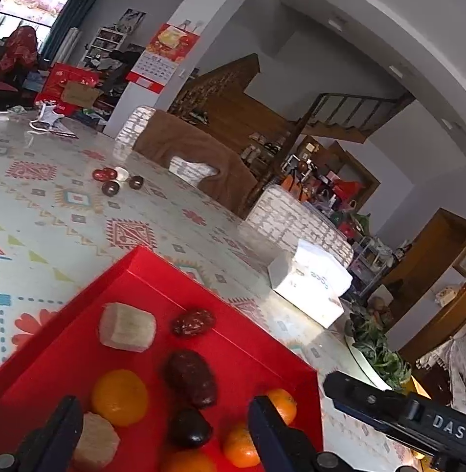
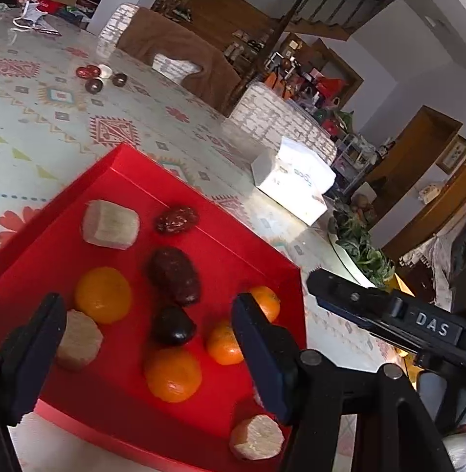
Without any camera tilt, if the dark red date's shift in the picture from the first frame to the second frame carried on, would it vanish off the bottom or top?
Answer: top
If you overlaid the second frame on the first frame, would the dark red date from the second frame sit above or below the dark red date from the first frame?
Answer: above
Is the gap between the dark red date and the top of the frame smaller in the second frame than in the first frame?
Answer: yes
